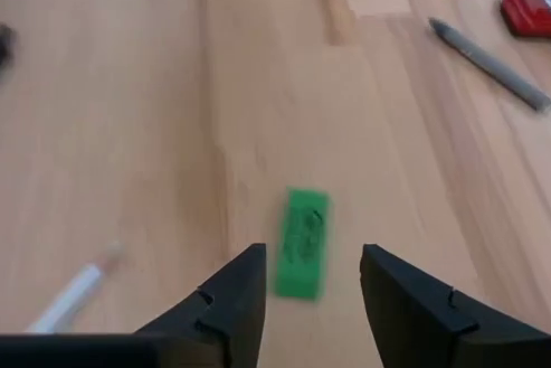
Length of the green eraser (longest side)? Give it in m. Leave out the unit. 0.048
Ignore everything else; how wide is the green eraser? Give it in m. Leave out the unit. 0.020
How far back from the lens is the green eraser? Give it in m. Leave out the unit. 0.156
